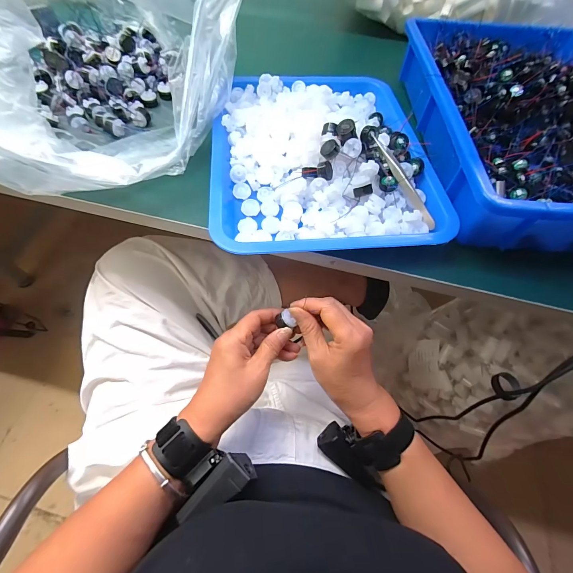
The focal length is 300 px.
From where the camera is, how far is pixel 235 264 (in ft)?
1.616

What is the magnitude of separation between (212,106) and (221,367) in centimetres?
31.7

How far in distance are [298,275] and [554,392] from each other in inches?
17.79

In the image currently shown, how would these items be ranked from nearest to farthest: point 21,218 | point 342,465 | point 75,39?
point 342,465, point 75,39, point 21,218

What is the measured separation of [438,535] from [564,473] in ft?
2.919

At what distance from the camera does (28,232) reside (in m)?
1.095

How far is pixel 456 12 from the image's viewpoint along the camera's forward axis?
526 mm

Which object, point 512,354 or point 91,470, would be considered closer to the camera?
point 91,470

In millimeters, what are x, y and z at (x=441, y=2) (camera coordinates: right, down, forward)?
(271, -495, 529)

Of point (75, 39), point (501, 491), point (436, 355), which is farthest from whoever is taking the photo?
point (501, 491)

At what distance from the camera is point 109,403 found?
394 mm

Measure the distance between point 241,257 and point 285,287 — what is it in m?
0.091

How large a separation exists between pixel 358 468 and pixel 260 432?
0.114m

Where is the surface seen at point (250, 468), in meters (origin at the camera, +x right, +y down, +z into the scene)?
(-0.032, 0.165, 0.274)

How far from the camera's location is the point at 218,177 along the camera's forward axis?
1.114ft

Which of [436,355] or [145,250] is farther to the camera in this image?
[436,355]

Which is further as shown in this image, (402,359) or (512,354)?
(402,359)

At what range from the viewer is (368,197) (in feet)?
1.110

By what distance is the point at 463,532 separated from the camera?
27.7cm

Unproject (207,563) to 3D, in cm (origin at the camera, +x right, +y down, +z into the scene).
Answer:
(-5.0, 17.5, 19.2)

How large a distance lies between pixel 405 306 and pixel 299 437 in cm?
40.0

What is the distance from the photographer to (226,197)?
35.4 cm

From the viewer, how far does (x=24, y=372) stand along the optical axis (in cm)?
103.4
